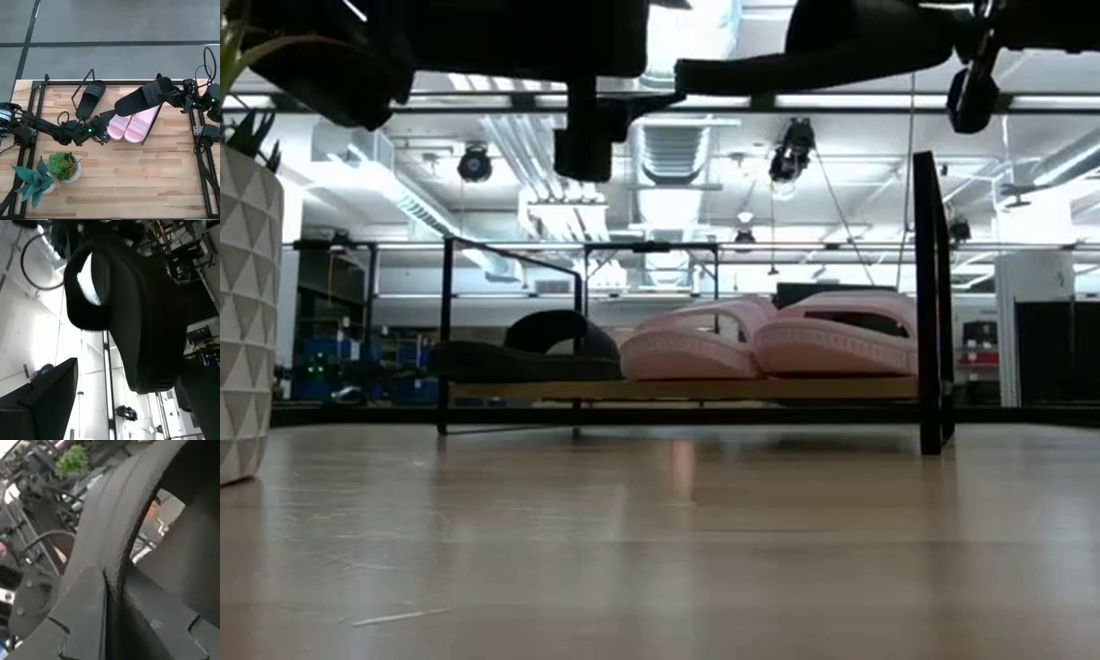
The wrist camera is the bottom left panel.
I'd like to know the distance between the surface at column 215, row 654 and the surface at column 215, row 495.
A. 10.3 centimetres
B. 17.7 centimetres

A.

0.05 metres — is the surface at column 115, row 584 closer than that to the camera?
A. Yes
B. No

B.

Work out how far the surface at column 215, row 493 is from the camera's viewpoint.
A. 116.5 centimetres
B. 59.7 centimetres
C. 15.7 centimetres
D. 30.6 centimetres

C.

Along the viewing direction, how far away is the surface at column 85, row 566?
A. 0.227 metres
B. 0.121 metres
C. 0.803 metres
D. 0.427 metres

B.

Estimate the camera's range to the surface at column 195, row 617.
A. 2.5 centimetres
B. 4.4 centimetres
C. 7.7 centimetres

C.

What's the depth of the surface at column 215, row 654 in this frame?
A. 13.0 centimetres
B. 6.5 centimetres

B.

